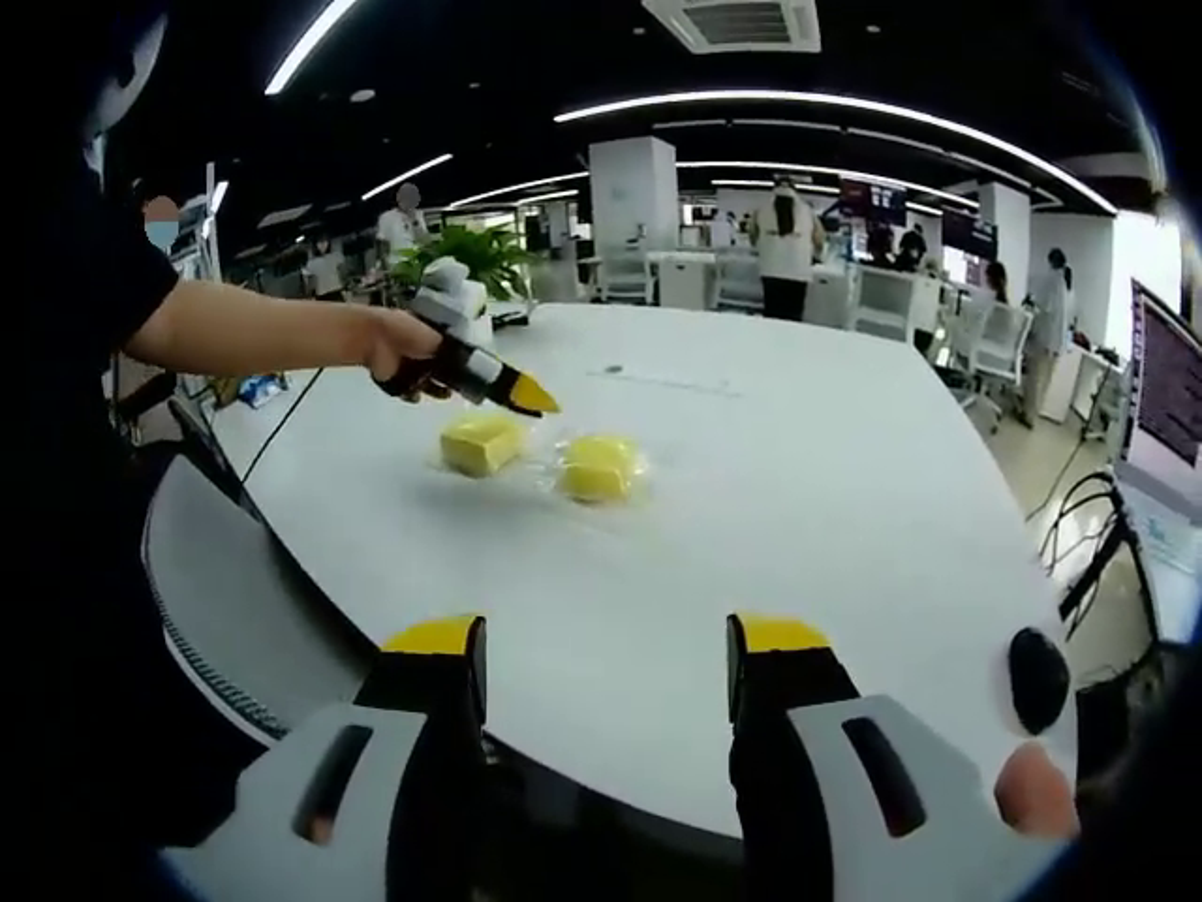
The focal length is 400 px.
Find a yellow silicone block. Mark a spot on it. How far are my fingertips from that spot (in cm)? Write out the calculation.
Where the fingertips would meet: at (637, 606), depth ~ 12.8 cm
Yellow silicone block: at (481, 442), depth ~ 44.9 cm
Forward = object depth - fingertip depth = 44.9 - 12.8 = 32.1 cm
Right of the fingertips ~ -15.5 cm
Down from the fingertips ~ -5.8 cm
Straight-line distance = sqrt(forward**2 + right**2 + down**2) = sqrt(32.1**2 + (-15.5)**2 + (-5.8)**2) = 36.1 cm
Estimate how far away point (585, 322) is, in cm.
110.0
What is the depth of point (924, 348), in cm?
302.2
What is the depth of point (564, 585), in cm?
31.4
